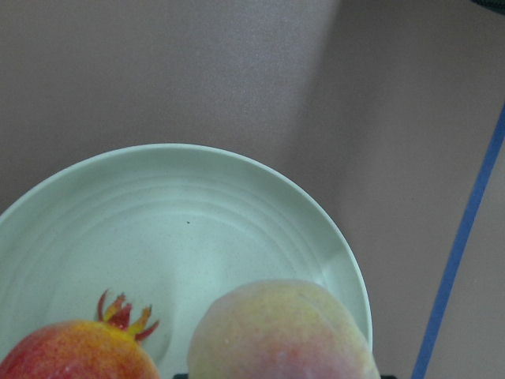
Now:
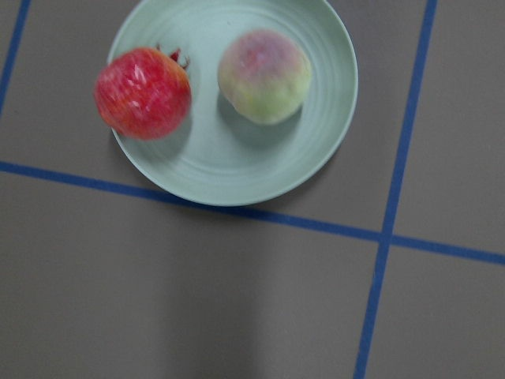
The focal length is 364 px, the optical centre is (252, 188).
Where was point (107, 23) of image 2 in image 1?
out of view
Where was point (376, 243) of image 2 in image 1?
out of view
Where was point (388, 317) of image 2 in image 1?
out of view
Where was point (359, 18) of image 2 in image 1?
[376, 255]
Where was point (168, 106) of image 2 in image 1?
out of view
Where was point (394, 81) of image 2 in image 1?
[403, 348]
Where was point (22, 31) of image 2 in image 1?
out of view
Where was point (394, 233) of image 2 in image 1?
out of view
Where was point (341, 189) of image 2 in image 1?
out of view
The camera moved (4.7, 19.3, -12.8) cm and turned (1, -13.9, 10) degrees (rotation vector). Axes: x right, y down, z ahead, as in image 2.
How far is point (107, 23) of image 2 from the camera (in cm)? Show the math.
Match in image 1: out of view, so can't triangulate
Depth by eye ≈ 36.4 cm
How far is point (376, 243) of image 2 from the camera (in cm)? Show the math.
Match in image 1: out of view, so can't triangulate
Depth by eye ≈ 34.3 cm
